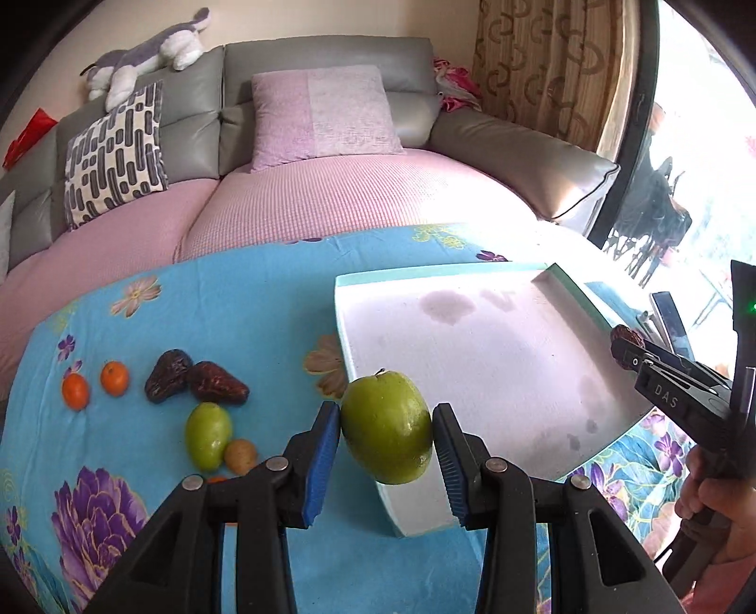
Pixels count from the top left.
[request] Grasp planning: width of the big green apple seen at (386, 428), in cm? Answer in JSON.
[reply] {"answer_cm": 3.5}
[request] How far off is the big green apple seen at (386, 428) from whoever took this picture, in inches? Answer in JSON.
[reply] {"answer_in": 4.0}
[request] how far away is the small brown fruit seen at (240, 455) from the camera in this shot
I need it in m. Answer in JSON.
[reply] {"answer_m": 0.164}
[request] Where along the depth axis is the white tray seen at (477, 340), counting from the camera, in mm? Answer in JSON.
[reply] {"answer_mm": 270}
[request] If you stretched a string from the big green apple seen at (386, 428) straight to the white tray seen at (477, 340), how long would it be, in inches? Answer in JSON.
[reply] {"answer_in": 7.6}
